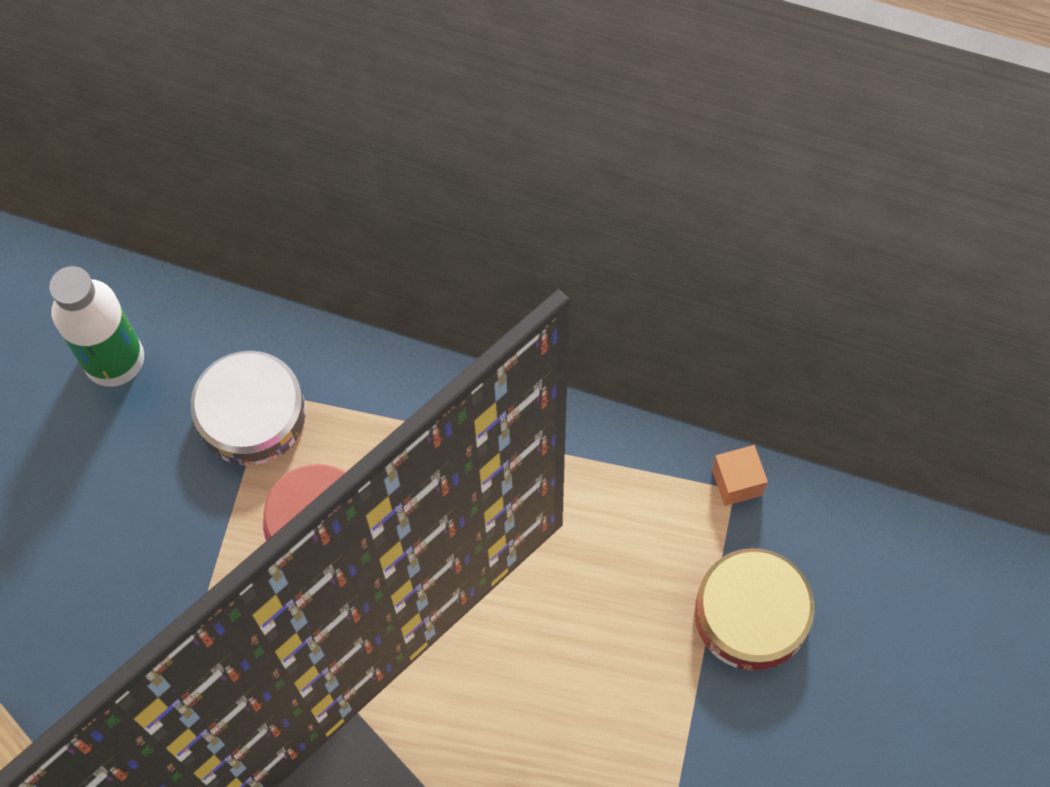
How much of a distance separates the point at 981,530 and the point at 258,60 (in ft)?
2.496

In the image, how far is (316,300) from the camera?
201.0 cm

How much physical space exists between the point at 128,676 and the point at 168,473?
1.821ft

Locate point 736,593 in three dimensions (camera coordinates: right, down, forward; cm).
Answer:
(15.3, 14.5, 122.5)

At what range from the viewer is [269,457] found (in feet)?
4.245

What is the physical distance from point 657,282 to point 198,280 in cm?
49.9

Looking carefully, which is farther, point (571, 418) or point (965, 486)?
point (965, 486)

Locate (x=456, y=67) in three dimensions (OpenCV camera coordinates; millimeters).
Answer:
(-58, -277, 1434)

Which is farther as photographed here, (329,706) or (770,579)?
(770,579)

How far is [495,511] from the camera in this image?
1.009 m

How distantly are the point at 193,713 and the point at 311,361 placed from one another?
51.3 cm

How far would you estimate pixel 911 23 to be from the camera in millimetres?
1196

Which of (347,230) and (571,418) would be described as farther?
(347,230)

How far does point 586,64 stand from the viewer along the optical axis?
1363 mm

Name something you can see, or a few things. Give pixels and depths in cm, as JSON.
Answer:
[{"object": "bottle", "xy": [94, 327], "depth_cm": 124.3}, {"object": "cube", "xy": [739, 475], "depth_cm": 126.4}]

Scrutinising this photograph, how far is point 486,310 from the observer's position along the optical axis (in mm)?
1871

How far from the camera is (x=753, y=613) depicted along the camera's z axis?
1.219 m

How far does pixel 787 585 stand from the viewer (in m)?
1.226
